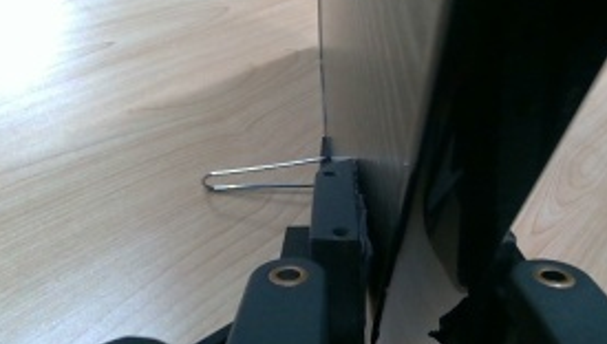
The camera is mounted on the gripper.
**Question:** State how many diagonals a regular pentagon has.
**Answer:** A regular pentagon has five diagonals.

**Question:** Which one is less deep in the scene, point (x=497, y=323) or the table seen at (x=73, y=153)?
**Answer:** Point (x=497, y=323)

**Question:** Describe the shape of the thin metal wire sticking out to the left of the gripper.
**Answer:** It is a long, narrow loop with a rounded end on the left.

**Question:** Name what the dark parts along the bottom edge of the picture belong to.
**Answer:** The robot's gripper

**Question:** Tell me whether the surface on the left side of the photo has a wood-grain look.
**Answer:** Yes, it does.

